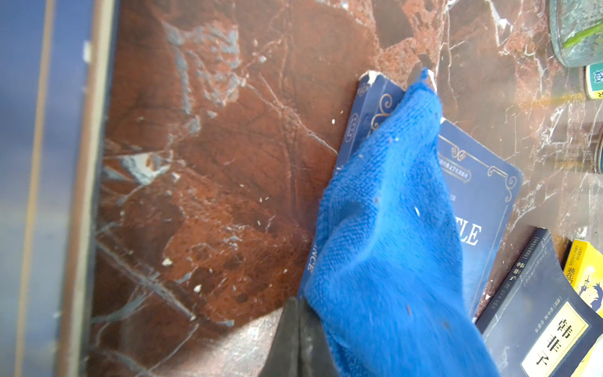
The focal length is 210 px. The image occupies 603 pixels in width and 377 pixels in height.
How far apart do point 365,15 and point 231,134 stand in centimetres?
8.4

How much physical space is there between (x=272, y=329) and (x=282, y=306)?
0.011 metres

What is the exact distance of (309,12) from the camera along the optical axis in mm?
89

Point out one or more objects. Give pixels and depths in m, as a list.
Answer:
- book (483, 195): 0.150 m

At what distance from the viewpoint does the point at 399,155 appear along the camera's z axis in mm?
98

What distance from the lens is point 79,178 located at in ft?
0.153

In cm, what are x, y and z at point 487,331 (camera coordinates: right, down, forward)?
(17.3, 12.5, 19.4)

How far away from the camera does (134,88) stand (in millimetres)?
67

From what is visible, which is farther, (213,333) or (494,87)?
(494,87)

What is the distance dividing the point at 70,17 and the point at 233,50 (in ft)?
0.147

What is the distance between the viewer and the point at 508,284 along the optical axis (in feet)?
0.688

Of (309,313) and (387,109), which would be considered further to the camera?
(387,109)

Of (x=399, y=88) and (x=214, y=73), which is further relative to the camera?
(x=399, y=88)

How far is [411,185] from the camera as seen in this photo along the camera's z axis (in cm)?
10.8

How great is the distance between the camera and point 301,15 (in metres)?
0.088

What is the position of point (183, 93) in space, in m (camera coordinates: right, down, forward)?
(-0.040, -0.030, 0.073)

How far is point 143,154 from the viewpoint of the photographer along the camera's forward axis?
7.1 cm
